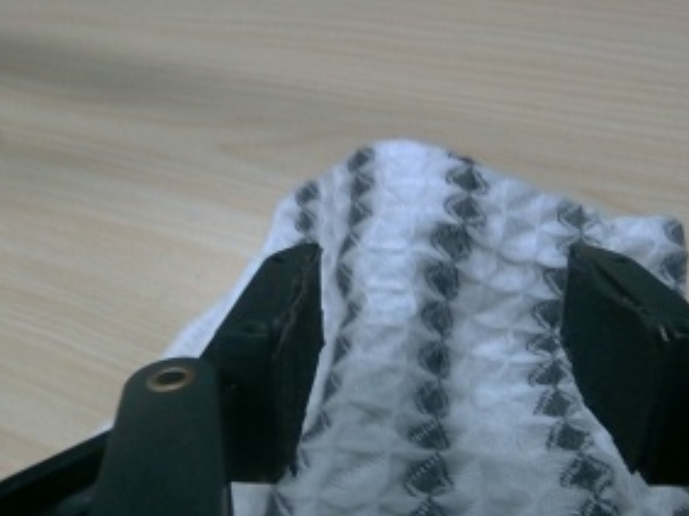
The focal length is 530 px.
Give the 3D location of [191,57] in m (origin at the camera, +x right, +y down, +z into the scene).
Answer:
(-0.084, -0.112, 0.300)

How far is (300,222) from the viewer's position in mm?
189

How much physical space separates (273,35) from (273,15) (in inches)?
0.91

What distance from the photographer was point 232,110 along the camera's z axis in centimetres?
26.3

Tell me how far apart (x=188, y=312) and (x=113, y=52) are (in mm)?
201

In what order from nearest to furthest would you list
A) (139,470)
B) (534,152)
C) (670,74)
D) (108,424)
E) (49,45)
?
(139,470) → (108,424) → (534,152) → (670,74) → (49,45)

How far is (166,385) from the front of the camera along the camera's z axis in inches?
2.60

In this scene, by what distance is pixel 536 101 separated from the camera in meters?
0.242

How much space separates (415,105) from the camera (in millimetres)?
249

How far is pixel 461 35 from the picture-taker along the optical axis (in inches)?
11.29

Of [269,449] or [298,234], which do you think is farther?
[298,234]

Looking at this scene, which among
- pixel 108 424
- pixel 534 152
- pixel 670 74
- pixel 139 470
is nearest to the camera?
pixel 139 470

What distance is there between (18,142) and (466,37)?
0.232 m

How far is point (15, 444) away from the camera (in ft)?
0.544

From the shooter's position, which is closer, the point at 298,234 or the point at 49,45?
the point at 298,234

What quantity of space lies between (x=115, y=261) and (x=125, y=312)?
2.6 centimetres

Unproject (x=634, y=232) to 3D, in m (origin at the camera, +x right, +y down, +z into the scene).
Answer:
(0.095, -0.008, 0.164)

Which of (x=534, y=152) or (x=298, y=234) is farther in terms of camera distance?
(x=534, y=152)

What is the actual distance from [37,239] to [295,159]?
0.350 ft

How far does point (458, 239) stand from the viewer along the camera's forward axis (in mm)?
141

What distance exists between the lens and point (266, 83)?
0.900 ft

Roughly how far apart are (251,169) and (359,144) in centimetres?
4.8

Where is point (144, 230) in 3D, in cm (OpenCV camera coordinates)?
(-7.8, -1.1, 21.7)
